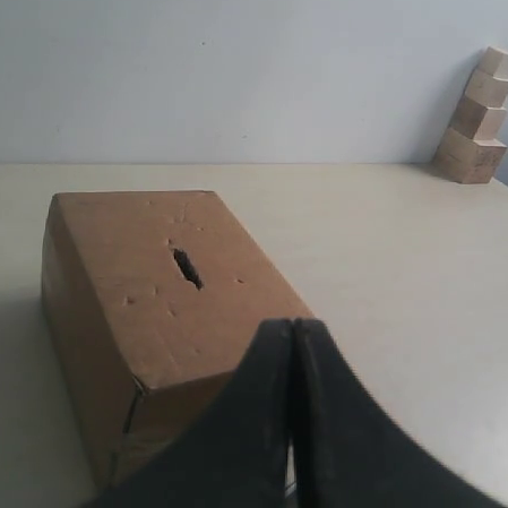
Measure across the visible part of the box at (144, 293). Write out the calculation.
Real span ≈ 16.3 cm
Edge pixels: (60, 361), (235, 220)
Span in pixels = √((235 - 60)² + (361 - 220)²) = 225 px
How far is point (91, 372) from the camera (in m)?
0.340
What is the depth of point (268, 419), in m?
0.078
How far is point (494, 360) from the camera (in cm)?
58.0
